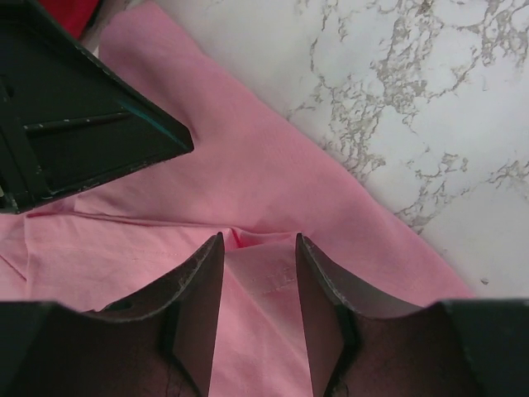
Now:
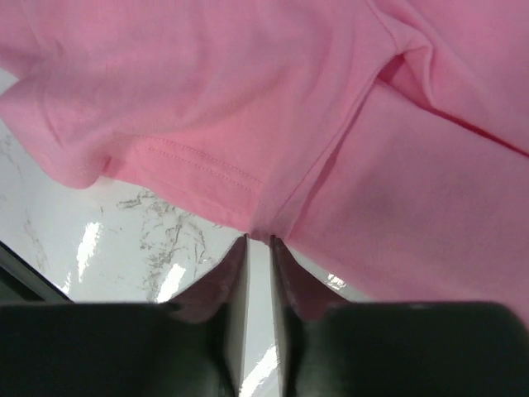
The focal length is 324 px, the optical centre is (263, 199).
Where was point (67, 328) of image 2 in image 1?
on the gripper
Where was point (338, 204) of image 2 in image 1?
out of view
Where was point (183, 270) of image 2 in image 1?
out of view
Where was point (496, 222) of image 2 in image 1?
out of view
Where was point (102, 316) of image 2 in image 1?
on the gripper
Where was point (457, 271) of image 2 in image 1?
out of view
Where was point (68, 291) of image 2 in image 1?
out of view
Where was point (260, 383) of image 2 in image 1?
out of view
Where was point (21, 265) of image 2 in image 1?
out of view
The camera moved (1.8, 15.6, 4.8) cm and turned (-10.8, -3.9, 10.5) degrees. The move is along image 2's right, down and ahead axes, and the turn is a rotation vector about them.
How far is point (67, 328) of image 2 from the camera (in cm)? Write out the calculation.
Match in image 1: it moves with the camera, so can't triangulate
Estimated depth ≈ 3.3 cm
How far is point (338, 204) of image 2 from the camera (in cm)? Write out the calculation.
Match in image 1: out of view, so can't triangulate
Estimated depth ≈ 15.0 cm
